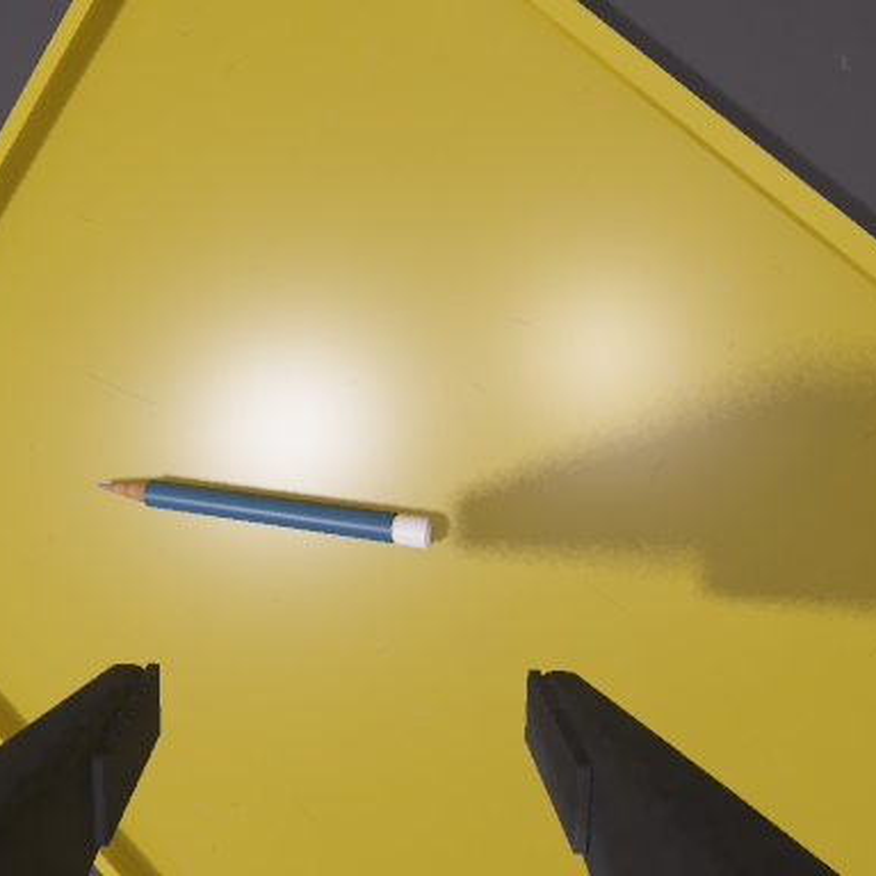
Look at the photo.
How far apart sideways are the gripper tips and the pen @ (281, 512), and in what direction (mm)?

Close to 15 mm left.

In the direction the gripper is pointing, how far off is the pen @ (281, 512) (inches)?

The pen @ (281, 512): 2.7 in.

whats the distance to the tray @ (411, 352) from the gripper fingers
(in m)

Looks like 0.084 m.

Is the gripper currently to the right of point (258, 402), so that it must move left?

yes

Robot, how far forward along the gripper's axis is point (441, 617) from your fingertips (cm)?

6.2 cm forward.

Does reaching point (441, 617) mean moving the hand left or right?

Easy: right.

